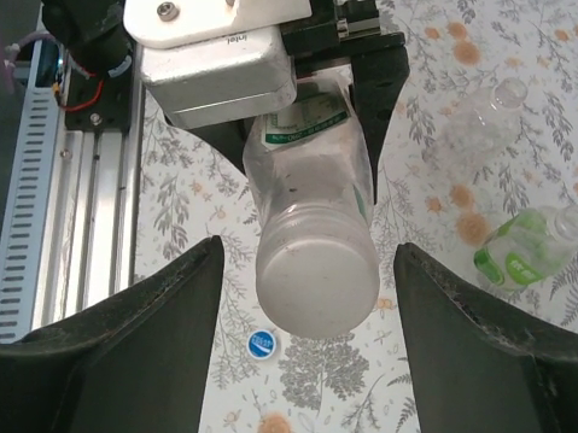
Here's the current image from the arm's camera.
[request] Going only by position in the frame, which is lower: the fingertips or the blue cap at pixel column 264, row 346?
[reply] the blue cap at pixel column 264, row 346
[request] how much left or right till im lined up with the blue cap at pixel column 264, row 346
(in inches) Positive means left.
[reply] +1.8
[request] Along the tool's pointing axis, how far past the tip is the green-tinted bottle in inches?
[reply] 6.3
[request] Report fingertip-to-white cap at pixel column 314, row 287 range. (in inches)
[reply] 0.4
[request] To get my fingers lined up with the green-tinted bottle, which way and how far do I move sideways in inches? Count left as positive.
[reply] -7.7
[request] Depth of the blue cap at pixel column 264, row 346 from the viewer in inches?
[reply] 18.2
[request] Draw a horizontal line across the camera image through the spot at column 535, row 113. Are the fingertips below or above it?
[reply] below
